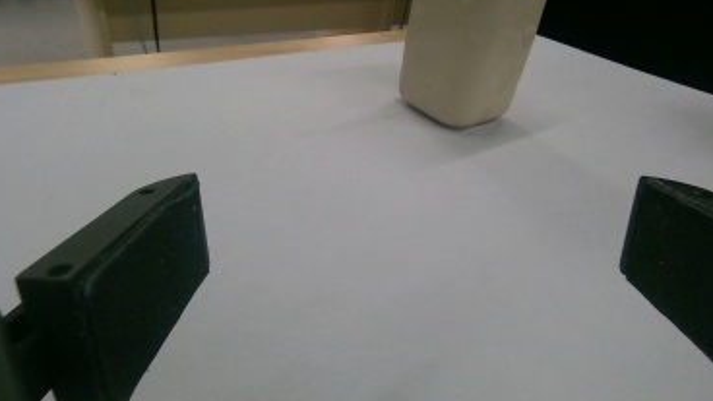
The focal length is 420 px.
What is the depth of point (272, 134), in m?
0.30
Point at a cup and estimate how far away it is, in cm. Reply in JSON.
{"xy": [477, 10], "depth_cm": 29.1}
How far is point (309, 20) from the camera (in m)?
1.76
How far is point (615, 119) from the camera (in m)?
0.42
